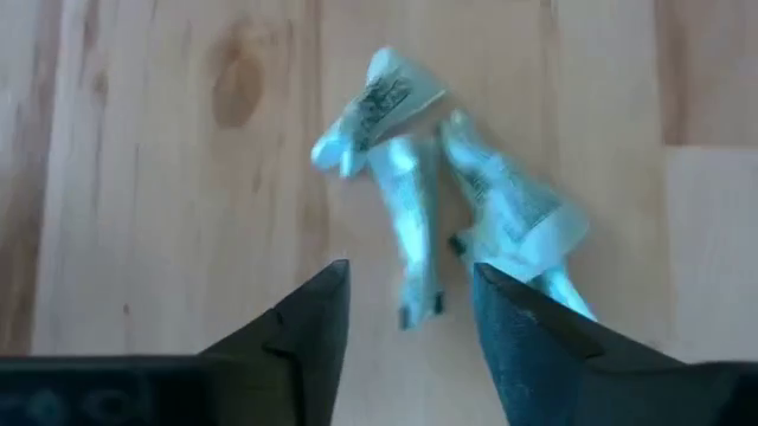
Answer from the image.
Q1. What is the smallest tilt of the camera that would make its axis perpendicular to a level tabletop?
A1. roughly 7°

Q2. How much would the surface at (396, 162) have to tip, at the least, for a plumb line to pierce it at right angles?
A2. roughly 12°

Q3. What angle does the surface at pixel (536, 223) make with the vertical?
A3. roughly 76°

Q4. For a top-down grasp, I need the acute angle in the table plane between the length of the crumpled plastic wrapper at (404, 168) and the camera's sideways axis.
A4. roughly 87°

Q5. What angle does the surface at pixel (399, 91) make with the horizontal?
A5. roughly 18°

